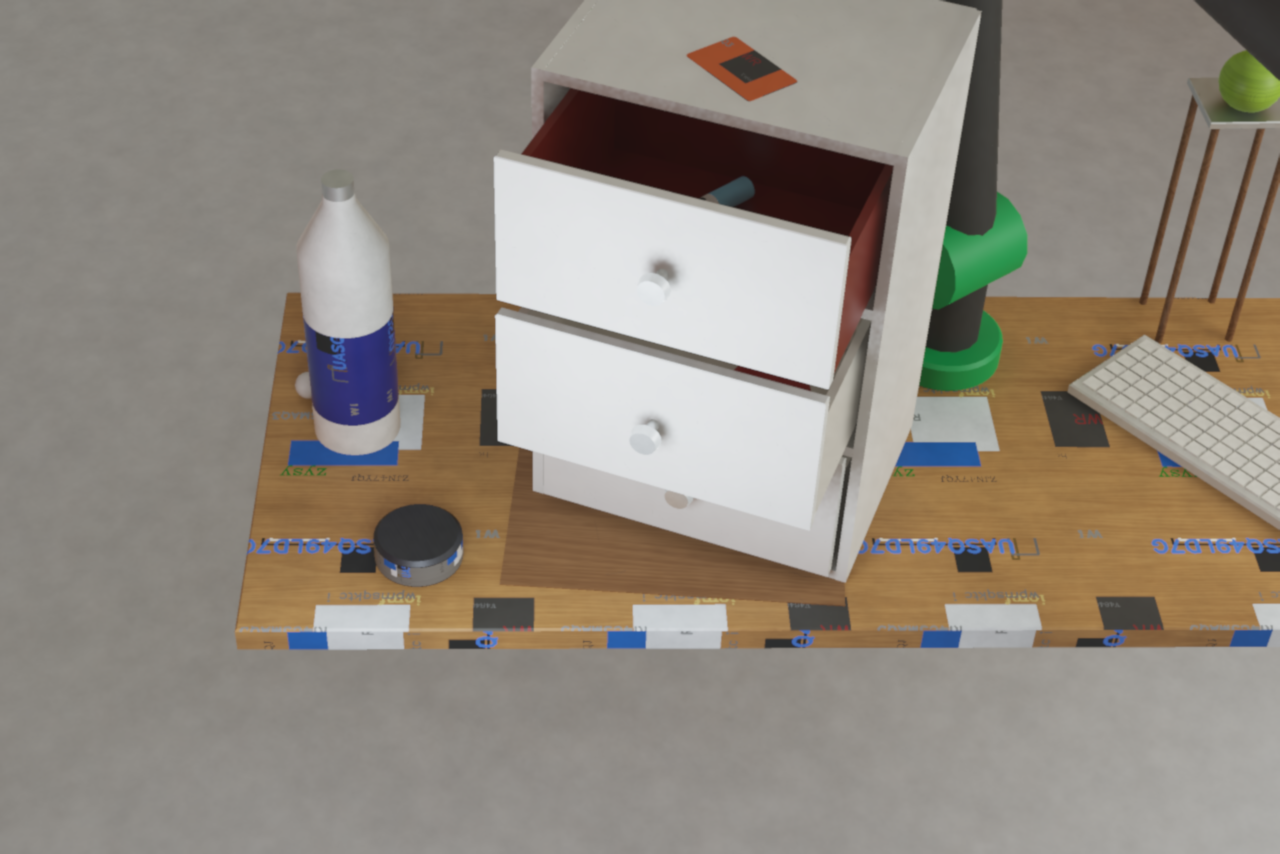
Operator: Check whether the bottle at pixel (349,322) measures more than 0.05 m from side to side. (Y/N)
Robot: Y
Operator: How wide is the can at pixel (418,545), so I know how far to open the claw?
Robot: 0.08 m
